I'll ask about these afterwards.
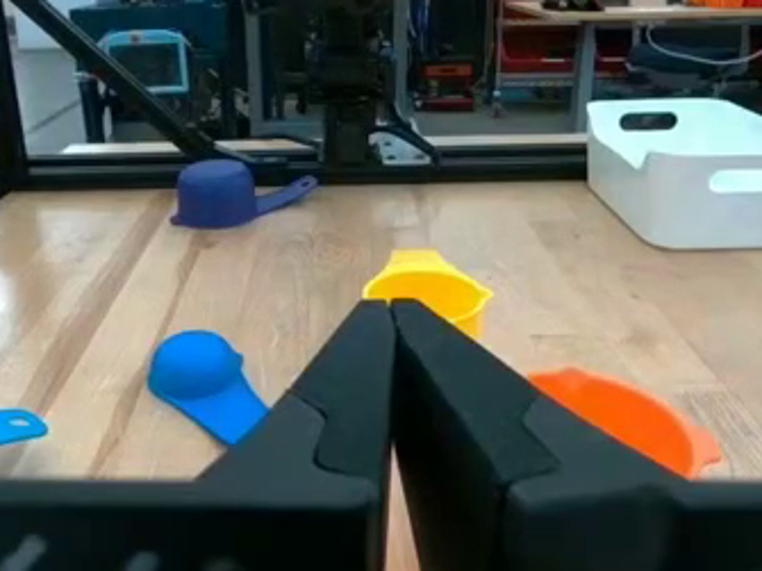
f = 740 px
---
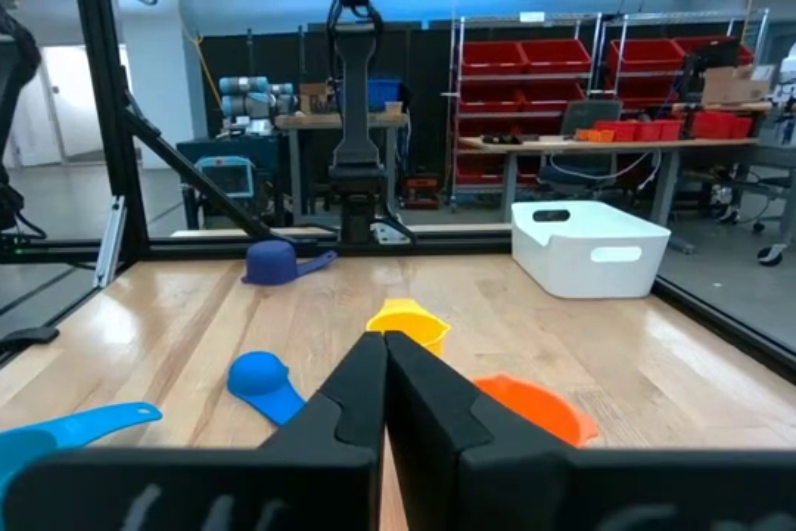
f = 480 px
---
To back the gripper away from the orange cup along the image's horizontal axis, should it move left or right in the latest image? Left.
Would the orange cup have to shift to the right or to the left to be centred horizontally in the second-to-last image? Left.
